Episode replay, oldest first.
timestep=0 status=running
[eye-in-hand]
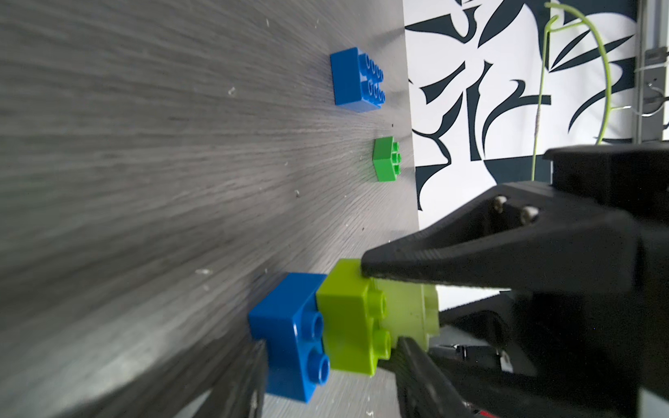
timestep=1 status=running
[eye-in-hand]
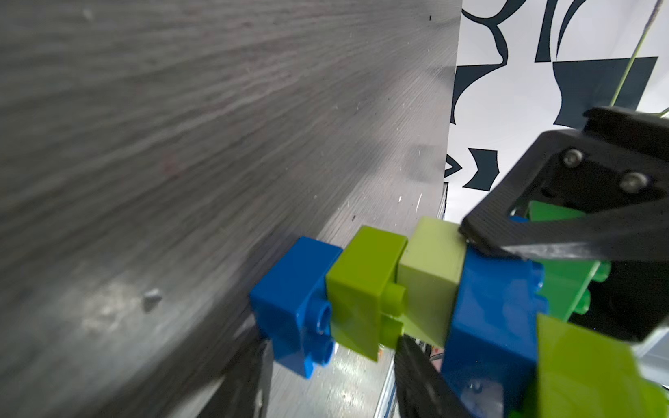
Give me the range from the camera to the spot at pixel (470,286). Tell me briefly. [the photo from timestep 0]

Around 8.7 cm.

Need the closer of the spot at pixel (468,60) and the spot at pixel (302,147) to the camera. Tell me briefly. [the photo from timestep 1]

The spot at pixel (302,147).

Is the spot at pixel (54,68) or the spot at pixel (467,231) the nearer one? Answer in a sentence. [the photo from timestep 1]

The closer one is the spot at pixel (54,68).

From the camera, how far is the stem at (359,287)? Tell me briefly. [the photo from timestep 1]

7.9 cm, roughly.

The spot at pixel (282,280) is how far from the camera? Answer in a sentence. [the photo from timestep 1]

It's 8.1 cm away.

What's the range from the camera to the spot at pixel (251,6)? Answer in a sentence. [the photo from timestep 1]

I'd say 6.1 cm.

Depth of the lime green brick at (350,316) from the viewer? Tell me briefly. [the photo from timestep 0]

9.6 cm, roughly.

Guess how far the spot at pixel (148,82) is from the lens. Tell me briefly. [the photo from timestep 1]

Roughly 4.5 cm from the viewpoint.

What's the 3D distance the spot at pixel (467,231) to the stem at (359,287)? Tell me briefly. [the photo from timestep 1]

Somewhere around 4.2 cm.

